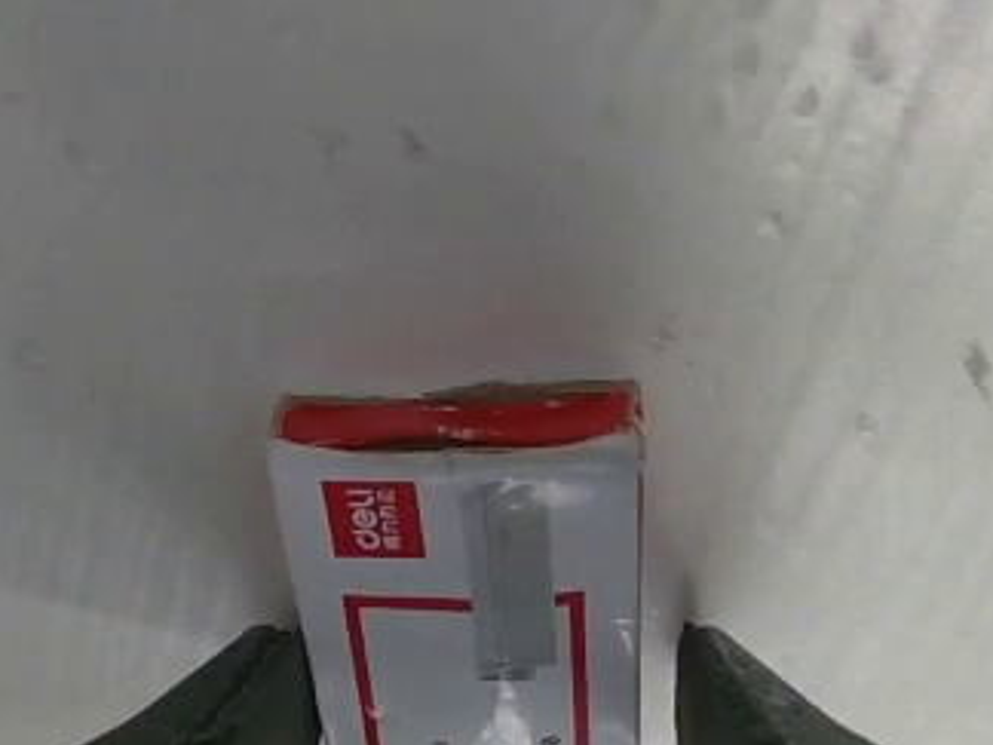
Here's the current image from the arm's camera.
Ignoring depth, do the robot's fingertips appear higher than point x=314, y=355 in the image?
no
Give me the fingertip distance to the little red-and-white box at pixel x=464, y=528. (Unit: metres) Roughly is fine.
0.03
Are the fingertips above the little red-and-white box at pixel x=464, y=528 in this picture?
no
